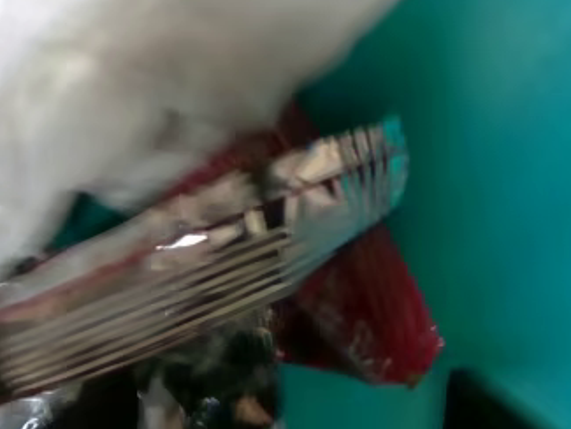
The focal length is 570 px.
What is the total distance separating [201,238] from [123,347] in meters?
0.02

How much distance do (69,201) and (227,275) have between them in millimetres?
31

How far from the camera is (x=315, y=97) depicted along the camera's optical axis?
10.1 cm

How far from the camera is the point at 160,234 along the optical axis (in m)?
0.09

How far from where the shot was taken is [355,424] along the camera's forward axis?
115 mm

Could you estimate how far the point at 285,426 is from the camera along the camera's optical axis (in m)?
0.12

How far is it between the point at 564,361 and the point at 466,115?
0.05 metres

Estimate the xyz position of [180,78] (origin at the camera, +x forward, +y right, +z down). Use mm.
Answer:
(92, -17, -22)

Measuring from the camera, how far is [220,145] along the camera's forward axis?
0.10 metres

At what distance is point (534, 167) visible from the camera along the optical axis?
9.7 centimetres

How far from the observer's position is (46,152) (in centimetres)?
9.4

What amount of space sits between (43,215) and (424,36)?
7.1 centimetres

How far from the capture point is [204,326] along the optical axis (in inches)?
3.54

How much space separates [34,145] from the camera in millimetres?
94

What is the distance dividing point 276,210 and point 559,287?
5.5cm

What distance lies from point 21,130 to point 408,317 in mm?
73

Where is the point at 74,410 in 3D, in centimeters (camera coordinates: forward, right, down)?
(7.4, -2.7, 2.5)

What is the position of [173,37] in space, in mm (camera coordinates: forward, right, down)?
(90, -18, -28)
